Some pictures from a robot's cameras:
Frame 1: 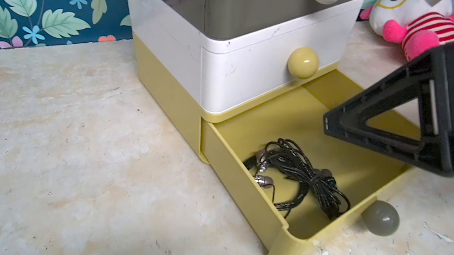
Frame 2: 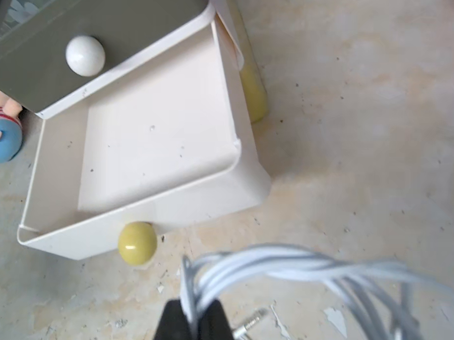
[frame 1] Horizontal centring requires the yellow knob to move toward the left.
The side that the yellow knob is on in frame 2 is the left.
